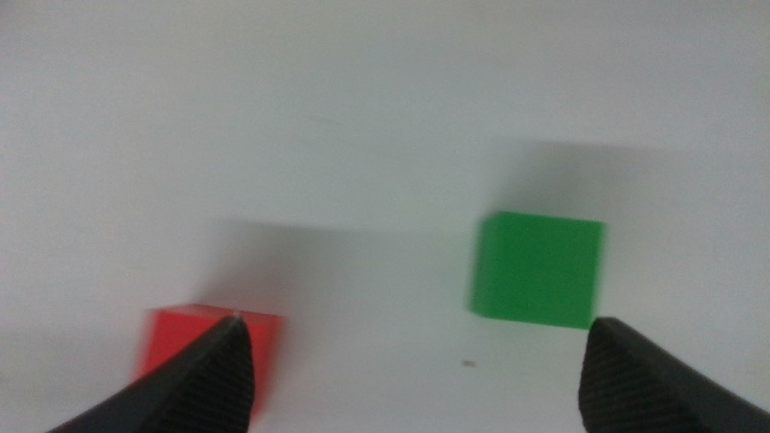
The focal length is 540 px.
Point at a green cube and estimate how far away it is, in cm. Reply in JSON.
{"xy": [535, 278], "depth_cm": 24.4}
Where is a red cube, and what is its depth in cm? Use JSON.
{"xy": [181, 322], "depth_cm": 23.7}
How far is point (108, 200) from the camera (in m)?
0.296
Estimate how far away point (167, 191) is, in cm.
29.8
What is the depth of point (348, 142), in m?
0.306
